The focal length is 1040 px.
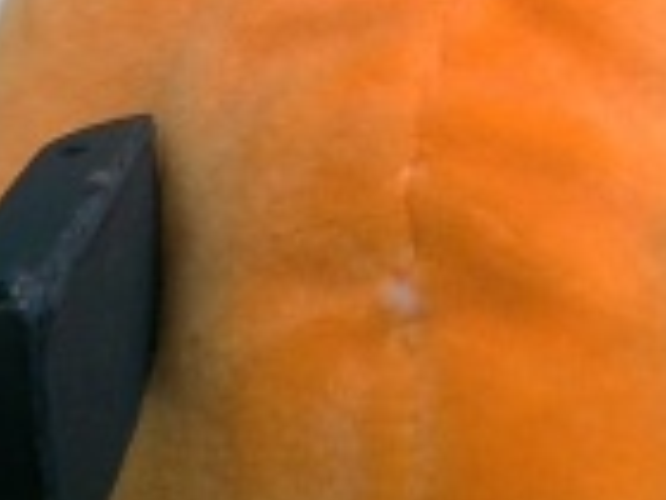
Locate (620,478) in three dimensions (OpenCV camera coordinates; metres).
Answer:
(0.021, 0.017, 0.078)

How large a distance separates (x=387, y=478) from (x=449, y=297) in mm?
14

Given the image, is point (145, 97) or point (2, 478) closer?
point (2, 478)

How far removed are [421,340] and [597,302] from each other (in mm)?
14

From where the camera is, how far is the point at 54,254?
0.229ft

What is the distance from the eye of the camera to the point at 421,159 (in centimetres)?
8.0

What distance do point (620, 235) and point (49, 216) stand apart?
0.044 m

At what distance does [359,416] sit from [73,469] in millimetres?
21

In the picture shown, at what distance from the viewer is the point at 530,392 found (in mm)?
79

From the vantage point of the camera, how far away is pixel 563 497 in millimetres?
77

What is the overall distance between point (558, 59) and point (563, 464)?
1.26 inches

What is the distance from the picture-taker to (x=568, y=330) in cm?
8.0

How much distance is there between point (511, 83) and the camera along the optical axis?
82 mm

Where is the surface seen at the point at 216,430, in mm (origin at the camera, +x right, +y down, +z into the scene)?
(-9, 14, 82)

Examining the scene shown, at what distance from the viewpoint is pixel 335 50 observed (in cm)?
8.2

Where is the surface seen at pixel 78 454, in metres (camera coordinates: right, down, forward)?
(-0.017, 0.014, 0.072)

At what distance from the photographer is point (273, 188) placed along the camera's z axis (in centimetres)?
8.2

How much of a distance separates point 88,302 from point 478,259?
2.9 centimetres

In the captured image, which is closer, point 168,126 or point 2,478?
point 2,478

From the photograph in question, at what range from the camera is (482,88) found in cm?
8.2
